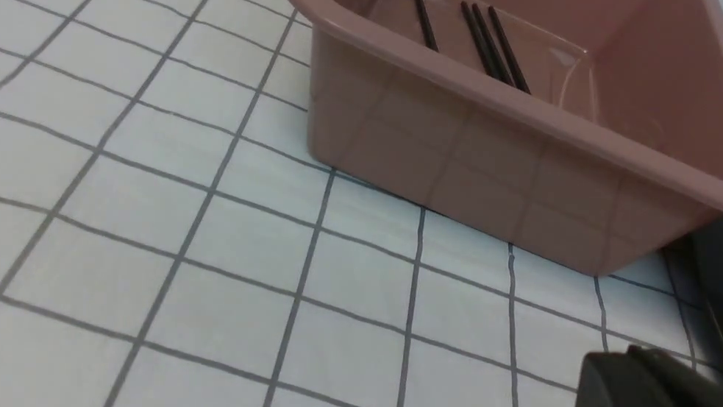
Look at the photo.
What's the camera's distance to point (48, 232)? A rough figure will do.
25 cm
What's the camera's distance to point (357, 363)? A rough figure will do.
25 cm
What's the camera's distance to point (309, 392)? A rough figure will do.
24 cm
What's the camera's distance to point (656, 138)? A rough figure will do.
38 cm
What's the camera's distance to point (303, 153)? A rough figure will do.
33 cm
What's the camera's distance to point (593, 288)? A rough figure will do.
33 cm
